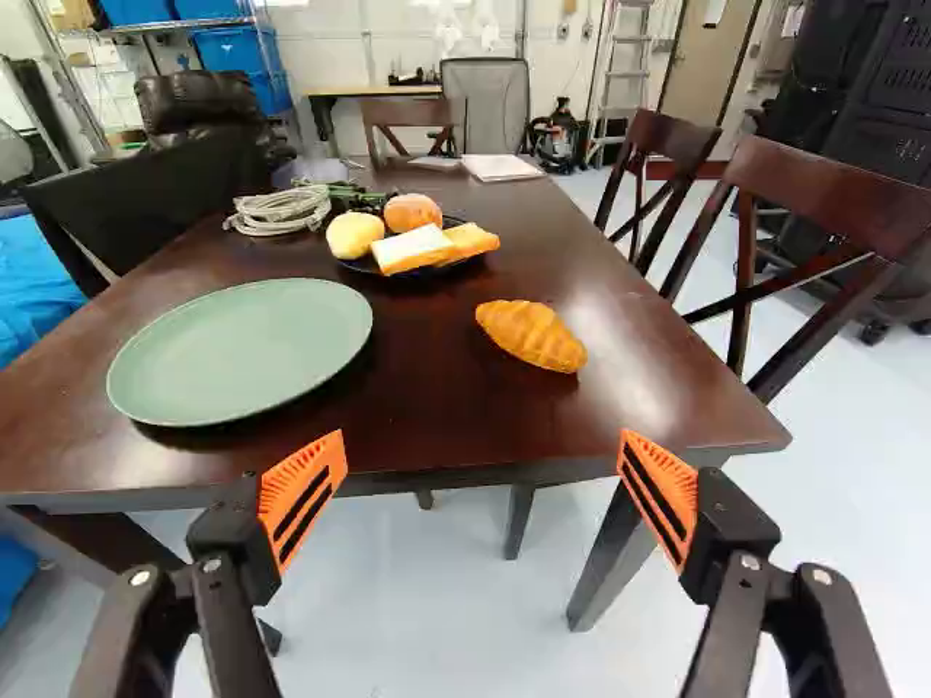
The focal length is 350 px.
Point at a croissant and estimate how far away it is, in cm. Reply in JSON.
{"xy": [534, 336], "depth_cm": 35.1}
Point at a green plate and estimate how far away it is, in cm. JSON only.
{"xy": [240, 349], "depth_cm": 37.3}
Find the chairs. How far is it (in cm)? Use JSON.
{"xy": [831, 198], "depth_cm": 48.9}
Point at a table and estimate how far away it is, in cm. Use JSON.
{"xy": [450, 415], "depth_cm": 31.4}
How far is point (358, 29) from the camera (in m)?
2.955
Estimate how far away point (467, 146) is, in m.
1.763
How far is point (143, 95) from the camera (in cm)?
211.5
